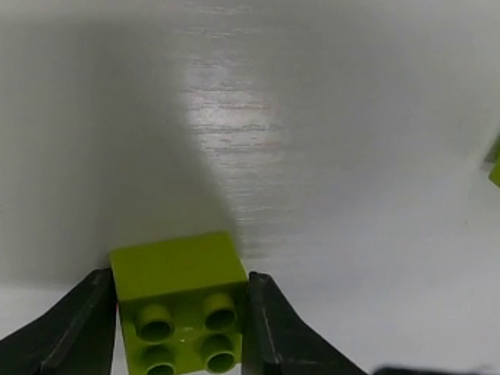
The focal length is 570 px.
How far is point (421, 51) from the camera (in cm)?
13.3
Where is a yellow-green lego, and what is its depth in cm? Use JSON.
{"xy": [177, 306], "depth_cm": 13.6}
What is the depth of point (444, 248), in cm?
17.6
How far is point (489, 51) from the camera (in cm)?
13.7
